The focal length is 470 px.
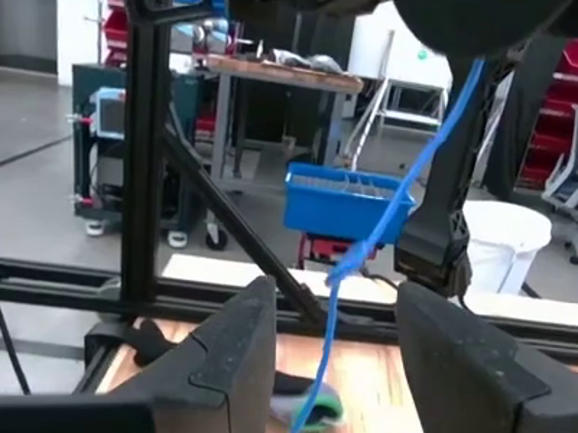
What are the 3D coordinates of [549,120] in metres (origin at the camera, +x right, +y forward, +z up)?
(2.292, 4.057, 0.844)

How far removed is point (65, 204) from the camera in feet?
9.038

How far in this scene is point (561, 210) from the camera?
3.287 m

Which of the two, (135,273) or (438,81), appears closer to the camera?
(135,273)

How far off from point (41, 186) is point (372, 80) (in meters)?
3.082

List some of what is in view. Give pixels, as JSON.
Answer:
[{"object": "blue cord", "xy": [333, 318]}]

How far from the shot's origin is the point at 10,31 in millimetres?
5233

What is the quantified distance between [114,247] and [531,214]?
190.0cm

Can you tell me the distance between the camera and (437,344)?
81 mm

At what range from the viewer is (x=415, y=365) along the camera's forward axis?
0.300 feet

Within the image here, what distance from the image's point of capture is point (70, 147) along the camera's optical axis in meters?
3.867

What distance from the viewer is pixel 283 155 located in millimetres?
3164

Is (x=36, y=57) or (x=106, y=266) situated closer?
(x=106, y=266)

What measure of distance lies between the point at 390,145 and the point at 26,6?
4262 millimetres

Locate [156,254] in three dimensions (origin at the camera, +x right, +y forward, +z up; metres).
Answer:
(-0.156, 0.555, -0.045)

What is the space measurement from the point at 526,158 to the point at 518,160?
0.098m

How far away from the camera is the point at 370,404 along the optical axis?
0.480 meters

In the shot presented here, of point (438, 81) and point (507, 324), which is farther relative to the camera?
point (438, 81)
